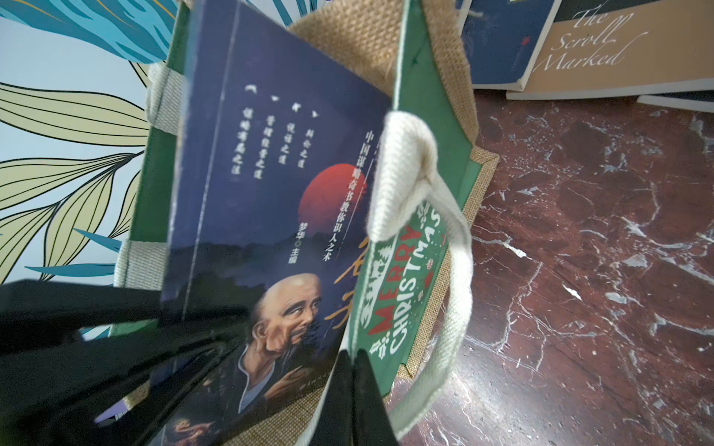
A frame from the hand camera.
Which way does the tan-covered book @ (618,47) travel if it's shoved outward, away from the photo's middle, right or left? right
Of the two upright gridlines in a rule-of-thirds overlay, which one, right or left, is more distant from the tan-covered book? left
